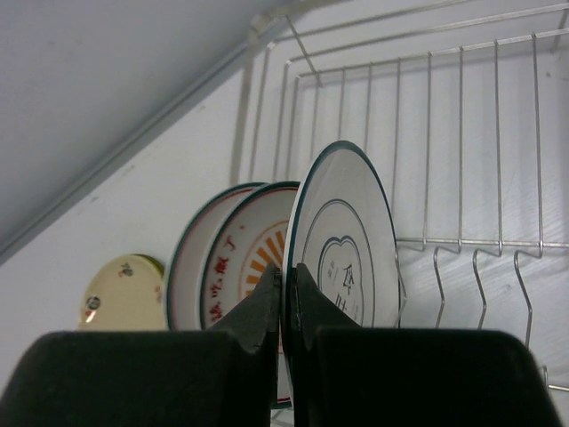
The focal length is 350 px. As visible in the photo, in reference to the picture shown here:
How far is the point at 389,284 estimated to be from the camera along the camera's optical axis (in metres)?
0.27

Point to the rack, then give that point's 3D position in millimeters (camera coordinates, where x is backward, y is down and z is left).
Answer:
(462,161), at (-331, -52, -166)

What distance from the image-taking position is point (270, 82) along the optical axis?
447mm

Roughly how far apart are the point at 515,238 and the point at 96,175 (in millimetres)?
571

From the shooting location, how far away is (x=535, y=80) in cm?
31.7

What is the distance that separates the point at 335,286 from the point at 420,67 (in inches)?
11.30

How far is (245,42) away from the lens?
48.6cm

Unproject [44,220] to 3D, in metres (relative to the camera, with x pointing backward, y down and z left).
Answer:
(-0.589, 0.007, 0.417)

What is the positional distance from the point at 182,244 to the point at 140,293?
0.793 feet

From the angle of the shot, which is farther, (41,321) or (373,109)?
(41,321)

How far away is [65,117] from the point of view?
0.50 meters

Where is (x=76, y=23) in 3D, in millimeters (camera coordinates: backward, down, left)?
(-408, -227, 250)

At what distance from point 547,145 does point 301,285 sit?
12.00 inches

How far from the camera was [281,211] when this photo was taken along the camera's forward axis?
0.28m

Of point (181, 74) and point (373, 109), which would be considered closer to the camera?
point (373, 109)

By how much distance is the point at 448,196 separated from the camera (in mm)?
330

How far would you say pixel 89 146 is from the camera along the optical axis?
55.7 cm

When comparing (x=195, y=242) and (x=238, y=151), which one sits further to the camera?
(x=238, y=151)
